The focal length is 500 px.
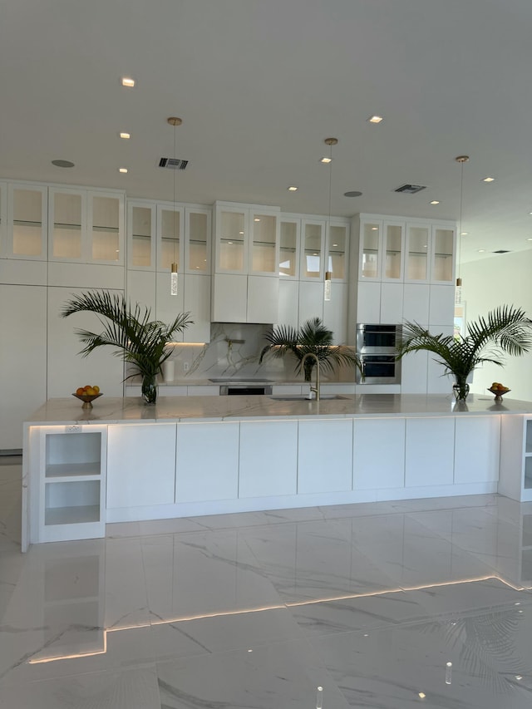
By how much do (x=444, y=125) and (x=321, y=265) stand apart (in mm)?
3131

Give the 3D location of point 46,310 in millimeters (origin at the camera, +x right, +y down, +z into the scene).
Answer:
(-2474, -496, 5586)

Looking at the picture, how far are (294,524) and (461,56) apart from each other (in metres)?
3.24

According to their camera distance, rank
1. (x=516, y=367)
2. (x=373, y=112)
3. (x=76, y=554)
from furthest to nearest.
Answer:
(x=516, y=367) → (x=373, y=112) → (x=76, y=554)

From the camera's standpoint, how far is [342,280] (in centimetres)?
693

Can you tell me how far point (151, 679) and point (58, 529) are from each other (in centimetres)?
162

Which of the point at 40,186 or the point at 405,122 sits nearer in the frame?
the point at 405,122

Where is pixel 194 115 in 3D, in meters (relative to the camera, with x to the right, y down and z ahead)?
(-0.54, -1.81, 3.76)

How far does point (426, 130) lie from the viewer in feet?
12.9

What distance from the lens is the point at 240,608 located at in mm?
2514

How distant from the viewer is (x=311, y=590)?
2.71 metres

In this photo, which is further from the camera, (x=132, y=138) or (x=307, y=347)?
(x=307, y=347)

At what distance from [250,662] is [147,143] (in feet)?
12.9

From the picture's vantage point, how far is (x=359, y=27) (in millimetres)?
2684

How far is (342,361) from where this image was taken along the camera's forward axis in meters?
7.09

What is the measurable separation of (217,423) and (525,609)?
2243 mm

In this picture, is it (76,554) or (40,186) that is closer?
(76,554)

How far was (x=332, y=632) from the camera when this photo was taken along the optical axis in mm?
2318

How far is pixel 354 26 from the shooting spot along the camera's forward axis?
2.67 metres

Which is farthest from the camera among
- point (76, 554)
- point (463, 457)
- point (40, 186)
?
point (40, 186)

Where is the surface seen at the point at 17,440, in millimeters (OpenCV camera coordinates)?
(-2770, 962, 5523)

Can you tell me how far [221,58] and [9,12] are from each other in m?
1.15

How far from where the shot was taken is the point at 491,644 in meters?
2.26
